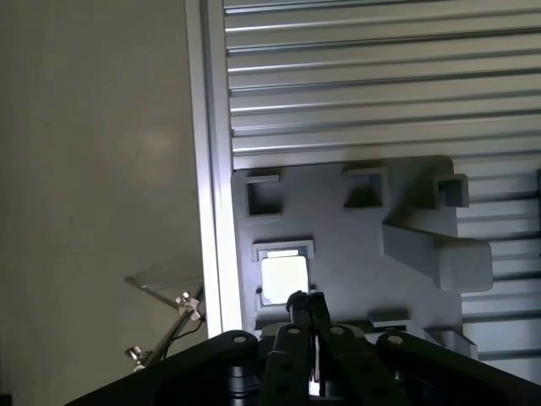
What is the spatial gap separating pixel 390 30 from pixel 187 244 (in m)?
0.920

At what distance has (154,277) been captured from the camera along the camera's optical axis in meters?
1.097

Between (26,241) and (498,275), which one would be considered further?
(26,241)

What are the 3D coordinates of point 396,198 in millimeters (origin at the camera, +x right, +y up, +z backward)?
(119, 8, -315)

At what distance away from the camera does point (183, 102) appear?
1.096 meters

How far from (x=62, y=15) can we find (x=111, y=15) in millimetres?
166

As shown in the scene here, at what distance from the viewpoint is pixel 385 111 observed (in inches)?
12.50

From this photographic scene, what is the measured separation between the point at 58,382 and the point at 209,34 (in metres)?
1.290

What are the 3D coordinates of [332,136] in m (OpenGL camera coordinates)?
(0.060, 0.067, -0.319)

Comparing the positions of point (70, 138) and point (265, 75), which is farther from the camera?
point (70, 138)

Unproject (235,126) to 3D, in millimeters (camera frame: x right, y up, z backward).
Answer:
(-33, 77, -320)

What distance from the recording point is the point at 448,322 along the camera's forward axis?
1.041ft

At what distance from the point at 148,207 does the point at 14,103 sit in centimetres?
57.7

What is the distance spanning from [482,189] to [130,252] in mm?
1041

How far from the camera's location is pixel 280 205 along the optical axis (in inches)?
12.37

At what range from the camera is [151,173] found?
3.608 feet

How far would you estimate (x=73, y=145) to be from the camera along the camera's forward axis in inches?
43.39

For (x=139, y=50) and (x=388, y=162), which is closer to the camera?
(x=388, y=162)

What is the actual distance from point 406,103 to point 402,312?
20.0 centimetres

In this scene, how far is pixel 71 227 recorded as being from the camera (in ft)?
3.624

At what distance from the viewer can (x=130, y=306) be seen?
1.101 m
